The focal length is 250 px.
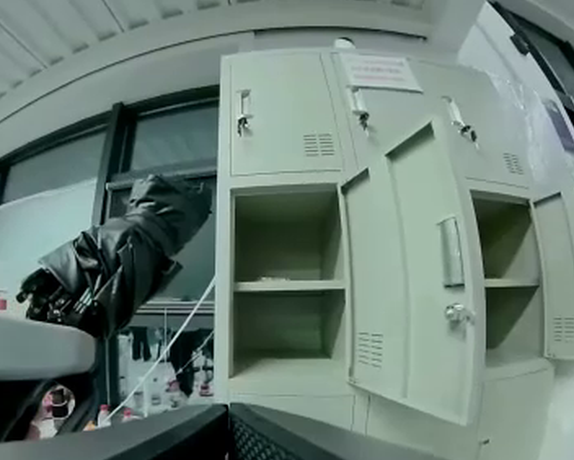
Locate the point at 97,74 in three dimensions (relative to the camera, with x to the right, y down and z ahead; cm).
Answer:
(-121.8, -117.3, 131.6)

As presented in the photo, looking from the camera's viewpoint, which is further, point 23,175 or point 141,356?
point 23,175

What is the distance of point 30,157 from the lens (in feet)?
5.335

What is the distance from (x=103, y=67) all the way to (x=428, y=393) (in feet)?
7.190

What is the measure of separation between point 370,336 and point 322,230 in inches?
18.32

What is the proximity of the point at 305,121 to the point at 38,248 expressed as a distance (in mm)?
2133

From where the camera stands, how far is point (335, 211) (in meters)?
0.666

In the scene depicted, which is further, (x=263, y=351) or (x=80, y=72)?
(x=80, y=72)

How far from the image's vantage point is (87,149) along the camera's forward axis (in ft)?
5.238

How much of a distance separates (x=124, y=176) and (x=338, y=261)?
4.518 feet

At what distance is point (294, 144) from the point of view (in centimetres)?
58.4

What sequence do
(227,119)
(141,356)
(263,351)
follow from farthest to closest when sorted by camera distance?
(141,356) → (263,351) → (227,119)

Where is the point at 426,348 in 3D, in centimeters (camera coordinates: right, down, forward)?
(20.5, 15.5, 31.4)

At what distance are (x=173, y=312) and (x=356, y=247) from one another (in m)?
1.034

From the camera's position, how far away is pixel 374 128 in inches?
23.78

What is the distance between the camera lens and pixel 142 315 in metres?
1.121

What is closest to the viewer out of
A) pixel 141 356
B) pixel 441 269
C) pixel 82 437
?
pixel 82 437

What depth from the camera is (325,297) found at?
774mm

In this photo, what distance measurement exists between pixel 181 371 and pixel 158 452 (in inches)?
58.46

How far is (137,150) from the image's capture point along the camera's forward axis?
154.5 cm

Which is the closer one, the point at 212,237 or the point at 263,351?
the point at 263,351

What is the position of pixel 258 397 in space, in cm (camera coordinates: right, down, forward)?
(-4.3, 32.3, 40.9)

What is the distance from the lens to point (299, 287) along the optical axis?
53.5 centimetres
